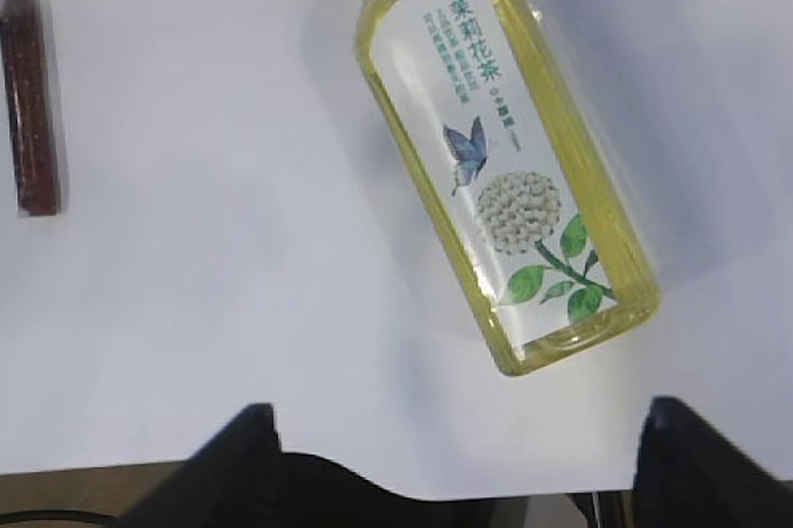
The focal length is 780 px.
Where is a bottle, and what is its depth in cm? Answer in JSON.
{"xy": [458, 64], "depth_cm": 24.5}
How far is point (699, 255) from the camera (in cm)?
29.6
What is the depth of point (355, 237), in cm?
31.9
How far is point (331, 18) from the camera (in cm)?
31.6
